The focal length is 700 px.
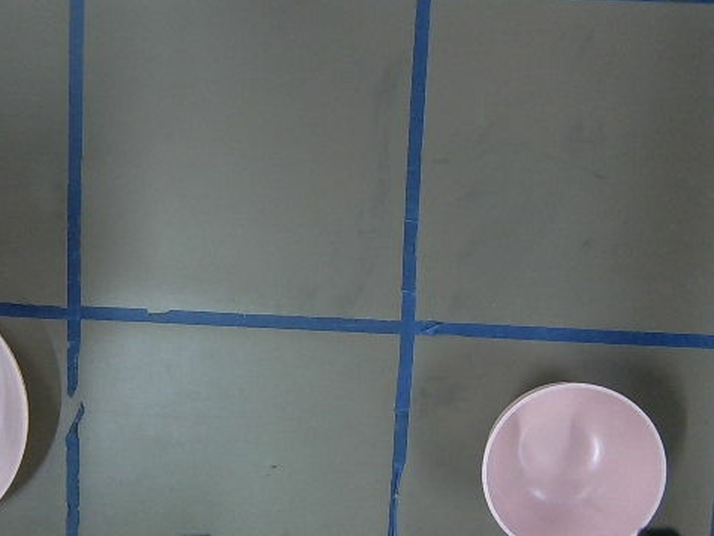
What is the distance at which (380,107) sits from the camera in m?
0.49

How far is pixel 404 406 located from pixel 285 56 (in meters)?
0.26

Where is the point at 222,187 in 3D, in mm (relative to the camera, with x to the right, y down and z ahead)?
(-96, -57, 500)

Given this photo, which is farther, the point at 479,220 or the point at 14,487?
the point at 14,487

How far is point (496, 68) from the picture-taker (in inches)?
19.06

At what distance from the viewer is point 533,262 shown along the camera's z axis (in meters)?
0.49

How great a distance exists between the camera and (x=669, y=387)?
1.626 feet

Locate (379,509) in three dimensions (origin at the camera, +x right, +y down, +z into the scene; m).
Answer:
(0.017, 0.181, 0.512)

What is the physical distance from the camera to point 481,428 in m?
0.51

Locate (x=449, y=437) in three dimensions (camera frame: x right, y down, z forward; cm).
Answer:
(6.8, 12.5, 50.6)

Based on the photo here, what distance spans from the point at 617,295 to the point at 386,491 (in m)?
0.22

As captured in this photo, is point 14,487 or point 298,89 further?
point 14,487

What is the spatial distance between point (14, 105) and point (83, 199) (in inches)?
3.20

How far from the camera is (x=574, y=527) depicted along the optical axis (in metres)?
0.48

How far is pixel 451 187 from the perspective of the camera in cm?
49.2

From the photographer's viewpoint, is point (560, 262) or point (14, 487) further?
point (14, 487)

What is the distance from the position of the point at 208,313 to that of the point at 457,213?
0.19m

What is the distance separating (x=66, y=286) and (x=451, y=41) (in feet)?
1.07

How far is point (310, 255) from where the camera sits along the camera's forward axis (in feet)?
1.64

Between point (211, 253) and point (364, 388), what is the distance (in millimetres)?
148

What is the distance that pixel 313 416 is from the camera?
1.670 feet
